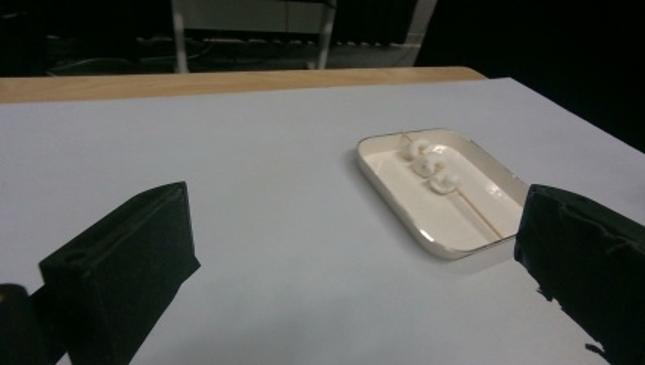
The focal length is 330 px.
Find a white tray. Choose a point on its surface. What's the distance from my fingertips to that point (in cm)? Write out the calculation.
Where the fingertips would meet: at (350, 204), depth: about 11.4 cm
White tray: at (460, 222), depth: about 29.3 cm
Forward = object depth - fingertip depth = 29.3 - 11.4 = 17.9 cm
Right of the fingertips: about 11.3 cm
Down from the fingertips: about 2.8 cm
Total distance = sqrt(forward^2 + right^2 + down^2) = sqrt(17.9^2 + 11.3^2 + 2.8^2) = 21.4 cm
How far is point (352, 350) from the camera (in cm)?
19.4
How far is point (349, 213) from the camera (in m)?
0.28
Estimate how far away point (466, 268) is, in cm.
25.6
